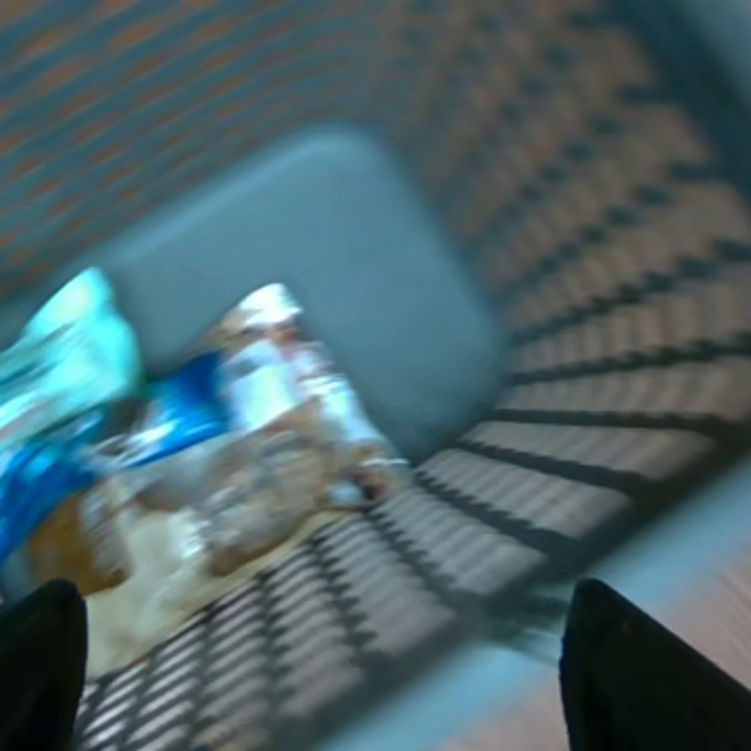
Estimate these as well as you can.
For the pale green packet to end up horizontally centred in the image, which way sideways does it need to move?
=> right
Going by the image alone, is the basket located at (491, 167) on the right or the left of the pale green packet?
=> right
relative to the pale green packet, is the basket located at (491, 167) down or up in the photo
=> up
